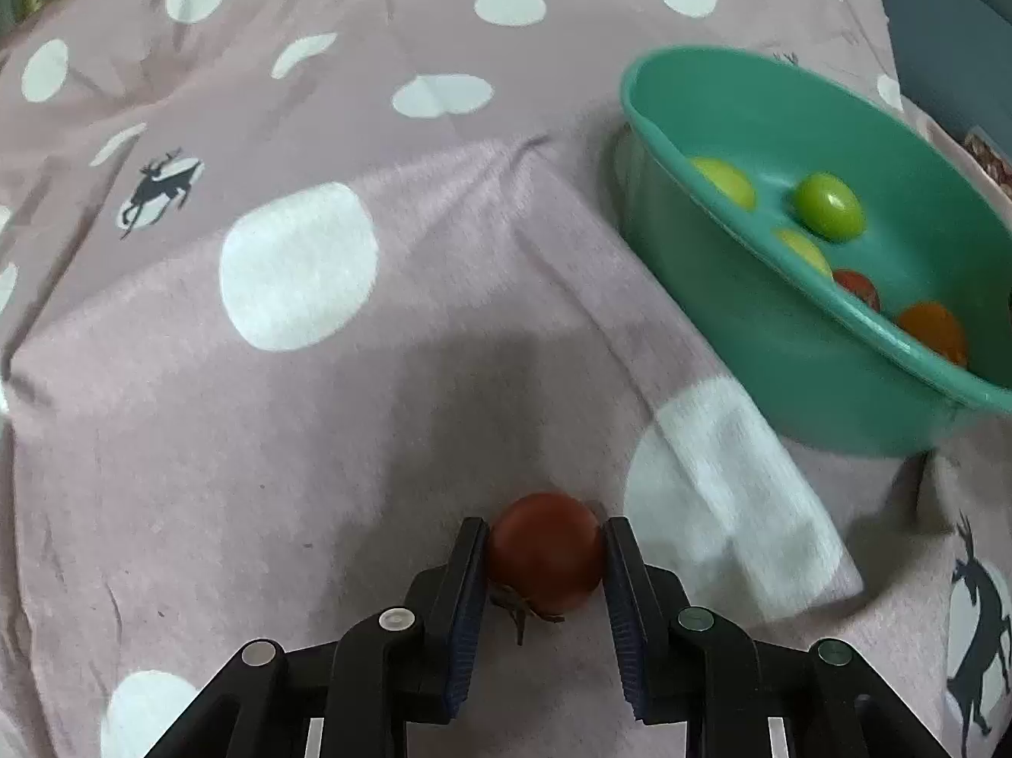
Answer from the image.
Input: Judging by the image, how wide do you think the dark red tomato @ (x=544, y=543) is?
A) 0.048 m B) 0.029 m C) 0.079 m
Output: B)
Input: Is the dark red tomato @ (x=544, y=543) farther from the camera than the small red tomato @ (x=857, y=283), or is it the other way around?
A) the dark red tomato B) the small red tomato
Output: B)
